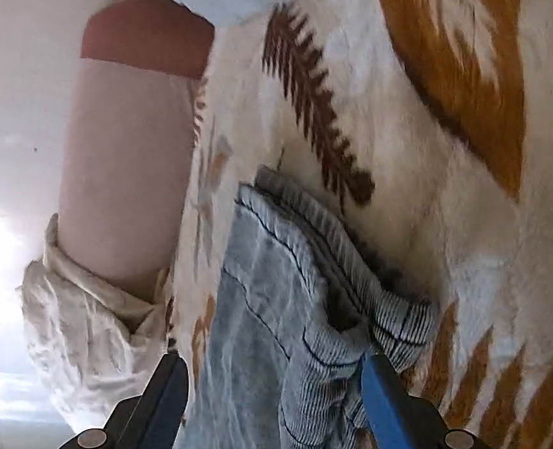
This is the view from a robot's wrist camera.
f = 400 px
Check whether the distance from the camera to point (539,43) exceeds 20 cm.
No.

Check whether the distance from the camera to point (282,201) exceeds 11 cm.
Yes.

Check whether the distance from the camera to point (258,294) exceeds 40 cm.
No.

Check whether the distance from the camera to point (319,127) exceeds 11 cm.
Yes.

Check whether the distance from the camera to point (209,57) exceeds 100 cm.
No.

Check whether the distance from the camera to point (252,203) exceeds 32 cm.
No.

